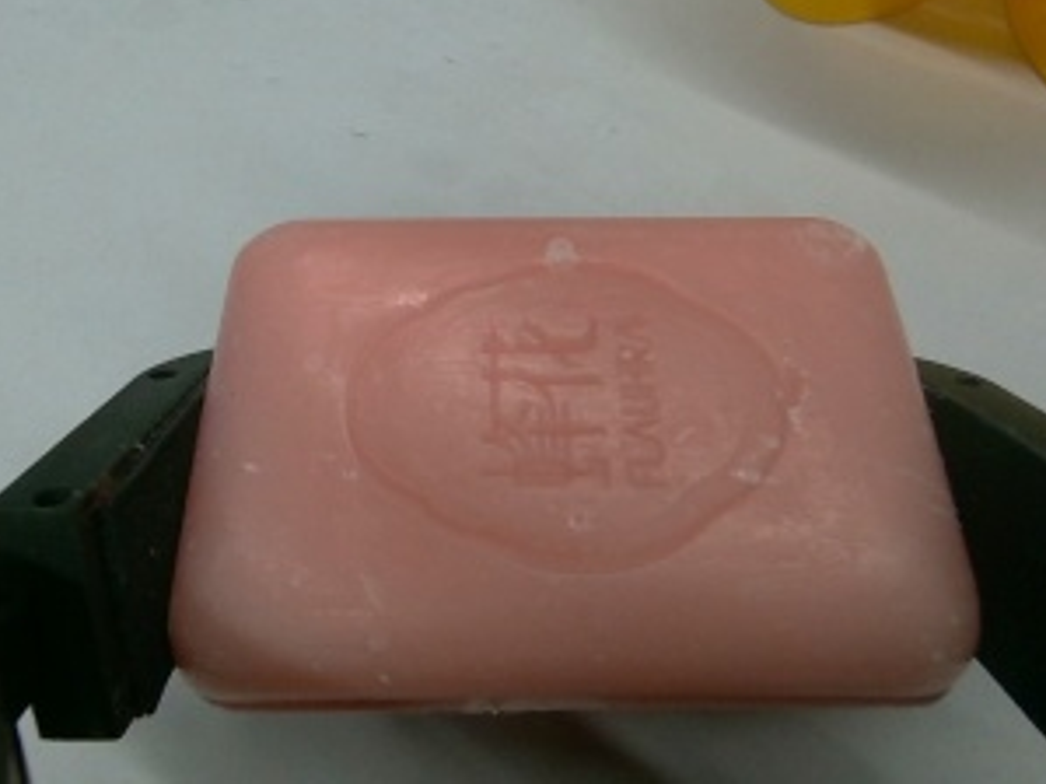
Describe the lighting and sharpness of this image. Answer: The lighting is dim and the picture is slightly soft and grainy.
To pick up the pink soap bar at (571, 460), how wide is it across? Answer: Something like 4.8 centimeters.
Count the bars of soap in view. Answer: One bar
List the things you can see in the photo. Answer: A pink bar of soap held between two dark gripper jaws, a pale surface, and partly visible yellow-orange objects at the top right.
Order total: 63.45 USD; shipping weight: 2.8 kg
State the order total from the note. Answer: 63.45 USD
